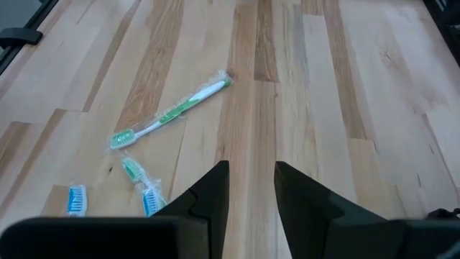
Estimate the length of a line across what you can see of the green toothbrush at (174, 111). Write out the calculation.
Actual size ~ 18.3 cm
Endpoints: (110, 145), (229, 84)
Apparent size = sqrt((229 - 110)**2 + (145 - 84)**2) = 134 px
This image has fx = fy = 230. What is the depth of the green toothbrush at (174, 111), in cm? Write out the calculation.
Distance = focal length * actual size / apparent size = 230 * 18.3 / 134 = 31.4 cm
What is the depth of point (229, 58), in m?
0.378
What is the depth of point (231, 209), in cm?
26.2
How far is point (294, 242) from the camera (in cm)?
8.1
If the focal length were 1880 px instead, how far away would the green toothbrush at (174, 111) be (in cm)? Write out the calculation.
Distance = focal length * actual size / apparent size = 1880 * 18.3 / 134 = 256.7 cm
